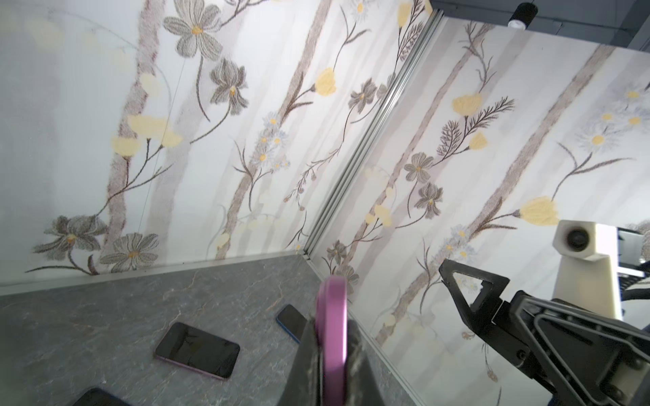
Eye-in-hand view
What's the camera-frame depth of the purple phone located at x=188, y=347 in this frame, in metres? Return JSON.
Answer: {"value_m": 0.446}
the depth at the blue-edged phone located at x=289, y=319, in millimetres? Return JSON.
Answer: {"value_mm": 624}
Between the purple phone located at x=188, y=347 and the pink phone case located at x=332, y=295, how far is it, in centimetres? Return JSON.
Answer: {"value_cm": 52.6}
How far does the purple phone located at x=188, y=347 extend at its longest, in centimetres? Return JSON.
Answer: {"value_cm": 14.5}
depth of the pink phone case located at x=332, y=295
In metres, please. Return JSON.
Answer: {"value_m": 0.077}
